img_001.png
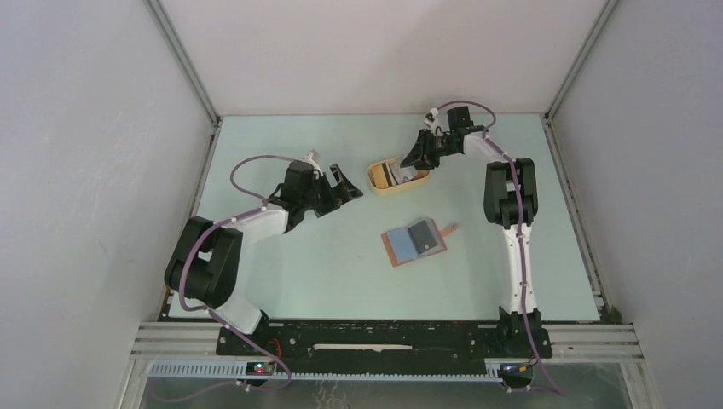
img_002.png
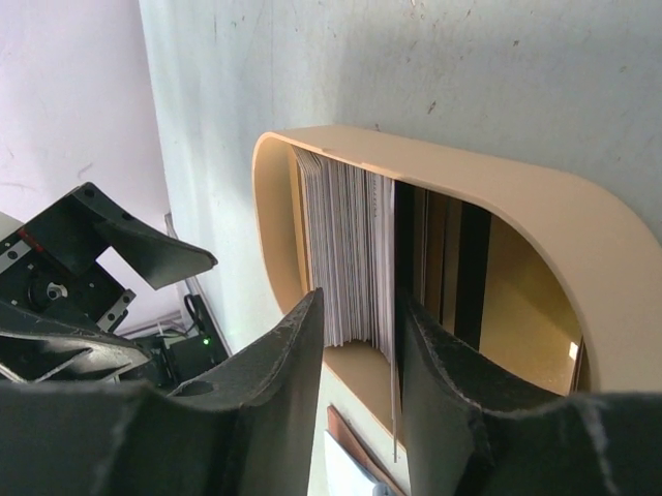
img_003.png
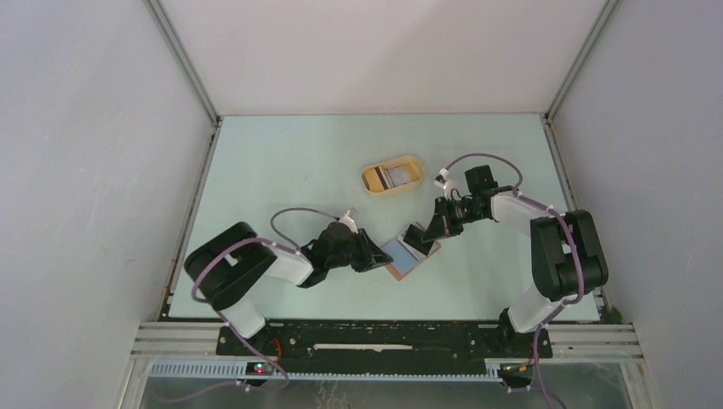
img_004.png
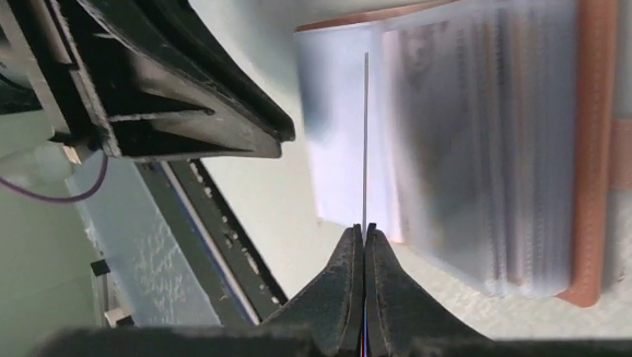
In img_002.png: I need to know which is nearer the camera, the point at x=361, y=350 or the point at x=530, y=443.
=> point at x=530, y=443
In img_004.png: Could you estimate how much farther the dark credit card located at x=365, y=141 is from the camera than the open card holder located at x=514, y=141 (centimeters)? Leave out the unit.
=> 7.4
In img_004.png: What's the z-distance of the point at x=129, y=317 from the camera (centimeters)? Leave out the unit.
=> 83.2
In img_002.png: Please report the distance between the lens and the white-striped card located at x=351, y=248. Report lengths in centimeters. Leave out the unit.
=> 18.3
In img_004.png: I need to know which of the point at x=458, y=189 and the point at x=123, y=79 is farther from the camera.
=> point at x=123, y=79
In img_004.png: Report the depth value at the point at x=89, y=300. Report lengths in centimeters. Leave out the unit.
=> 180.1
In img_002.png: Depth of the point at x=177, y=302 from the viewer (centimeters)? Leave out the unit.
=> 100.9
